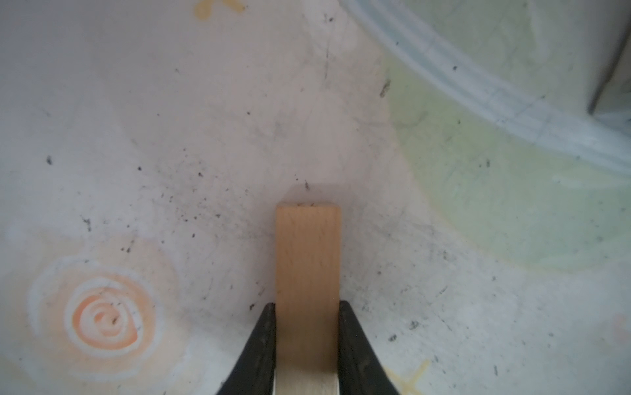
If I'm looking through this camera, how far away is the tan plank at 306,253? Tell me briefly.
Answer: 8.4 cm from the camera.
how far away is pixel 234,89 from the camera in this shot
Tell me briefly.
Answer: Around 9.2 cm.
What's the z-distance of pixel 449,106 from the camera? Tell me briefly.
Answer: Depth: 10.1 cm.
Less than 20 cm between the lens and pixel 299,118? (Y/N)
Answer: Y
Determine whether pixel 299,352 is positioned at a distance of less than 3.5 cm from the camera. (Y/N)
Answer: N
